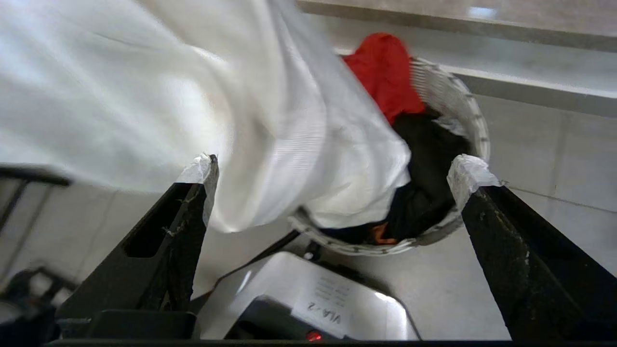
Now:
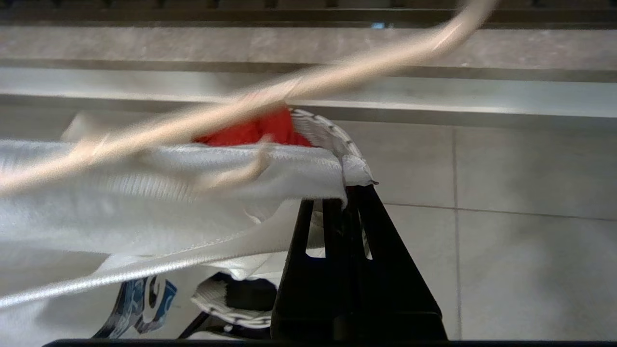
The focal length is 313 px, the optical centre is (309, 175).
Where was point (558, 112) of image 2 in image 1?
out of view
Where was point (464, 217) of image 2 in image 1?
[560, 208]
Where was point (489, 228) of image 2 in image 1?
[588, 225]
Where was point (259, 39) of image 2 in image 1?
out of view
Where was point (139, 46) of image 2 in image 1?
out of view
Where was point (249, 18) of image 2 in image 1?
out of view
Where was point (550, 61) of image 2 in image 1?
out of view
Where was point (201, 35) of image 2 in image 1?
out of view
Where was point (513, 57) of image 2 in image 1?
out of view
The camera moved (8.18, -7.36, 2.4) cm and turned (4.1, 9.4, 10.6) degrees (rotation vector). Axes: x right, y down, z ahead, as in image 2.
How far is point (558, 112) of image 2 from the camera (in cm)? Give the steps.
Same point in image 1: out of view, so can't triangulate
Depth: about 75.8 cm
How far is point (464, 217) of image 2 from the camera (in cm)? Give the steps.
Same point in image 1: (560, 208)
Lens distortion: small
With the camera's turn undone = (560, 208) rotated by (-4.1, -9.4, -10.6) degrees = (489, 188)
Parallax in y = 188 - 217 = -29 px
Pixels from centre = 188 - 175 = 13 px
Depth = (focal length * move down - pixels from centre * move ahead) / parallax = (313 * (-7.36) - 13 * 2.4) / (-29) = (-2303.68 - 31.2) / (-29) = -2334.88 / (-29) = 80.5 cm
